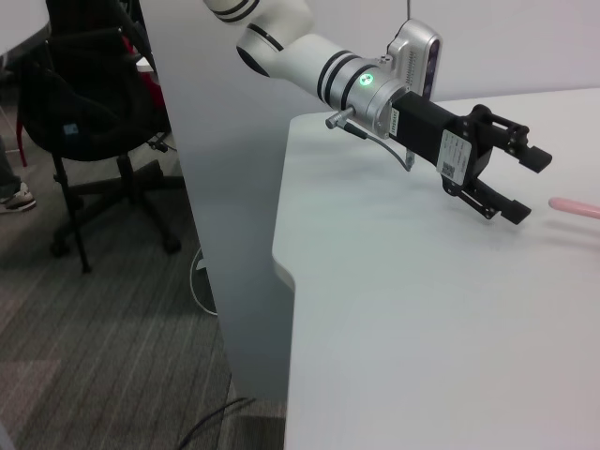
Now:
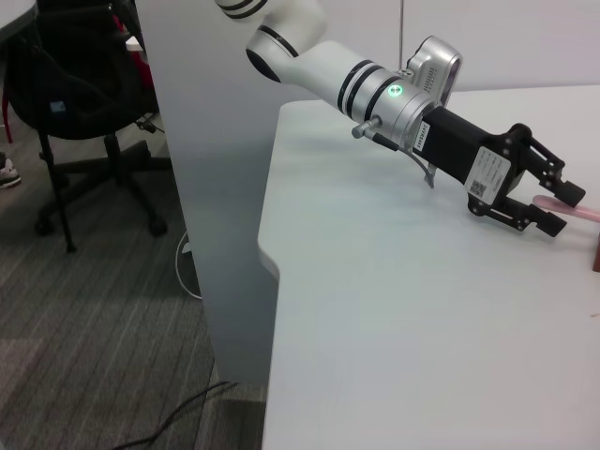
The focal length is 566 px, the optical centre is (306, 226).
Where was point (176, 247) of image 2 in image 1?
[190, 264]
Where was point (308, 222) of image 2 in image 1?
[322, 231]
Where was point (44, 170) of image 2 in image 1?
[58, 192]
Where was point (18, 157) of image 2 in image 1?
[32, 180]
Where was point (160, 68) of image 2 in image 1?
[171, 86]
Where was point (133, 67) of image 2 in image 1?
[144, 87]
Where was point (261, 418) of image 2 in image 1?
[279, 434]
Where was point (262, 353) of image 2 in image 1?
[278, 368]
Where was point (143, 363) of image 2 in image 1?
[161, 381]
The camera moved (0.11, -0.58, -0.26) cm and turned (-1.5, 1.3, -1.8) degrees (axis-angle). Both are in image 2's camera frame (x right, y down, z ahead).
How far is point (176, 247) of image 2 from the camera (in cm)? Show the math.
Match in image 1: (190, 264)
Lens distortion: small
Without the rotation = (190, 264) rotated by (1.5, -1.3, 1.8) degrees = (176, 245)
Shift in y = 245 - 247 = -2 px, too small to triangulate
Estimated depth ≈ 187.1 cm
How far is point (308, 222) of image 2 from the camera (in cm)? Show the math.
Match in image 1: (322, 231)
Lens distortion: small
Without the rotation = (322, 231) rotated by (1.5, -1.3, 1.8) degrees = (309, 216)
Shift in y = 216 - 222 = -6 px, too small to triangulate
Estimated depth ≈ 54.6 cm
